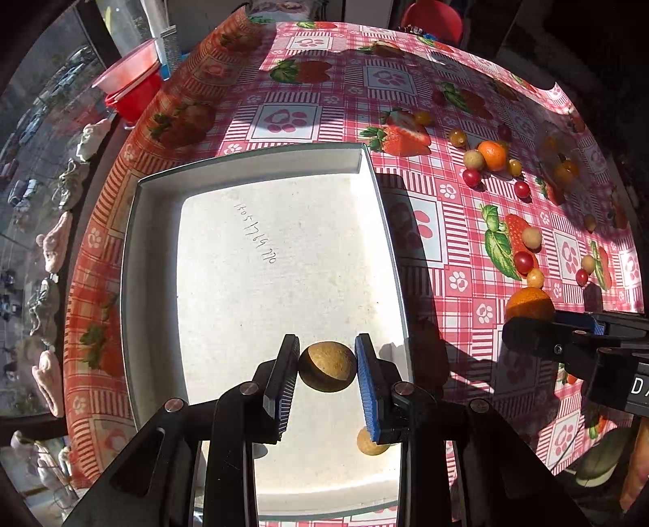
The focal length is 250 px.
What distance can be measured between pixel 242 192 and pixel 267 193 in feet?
0.077

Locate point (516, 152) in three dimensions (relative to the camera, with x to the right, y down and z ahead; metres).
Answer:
(0.274, -0.180, 0.252)

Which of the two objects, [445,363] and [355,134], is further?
[355,134]

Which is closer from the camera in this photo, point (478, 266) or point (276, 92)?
point (478, 266)

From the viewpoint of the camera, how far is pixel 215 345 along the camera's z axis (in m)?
0.177

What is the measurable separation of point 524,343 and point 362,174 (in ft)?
0.623

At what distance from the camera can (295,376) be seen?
103 millimetres

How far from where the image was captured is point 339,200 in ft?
0.693

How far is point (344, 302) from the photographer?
191 mm

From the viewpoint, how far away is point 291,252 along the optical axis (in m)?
0.197

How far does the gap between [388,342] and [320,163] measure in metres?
0.161

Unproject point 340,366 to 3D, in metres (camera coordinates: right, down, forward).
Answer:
(0.006, 0.040, 0.105)

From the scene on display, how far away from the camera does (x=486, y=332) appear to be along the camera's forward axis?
0.193 m

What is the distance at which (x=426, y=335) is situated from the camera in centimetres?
19.1

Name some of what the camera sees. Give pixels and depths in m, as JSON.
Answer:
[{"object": "shallow white cardboard tray", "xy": [260, 170], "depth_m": 0.203}, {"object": "small round tan-brown fruit", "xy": [327, 366], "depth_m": 0.105}]

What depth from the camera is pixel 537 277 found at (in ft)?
0.621

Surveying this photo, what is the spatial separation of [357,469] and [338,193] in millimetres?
238

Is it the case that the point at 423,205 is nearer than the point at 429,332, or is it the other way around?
the point at 429,332
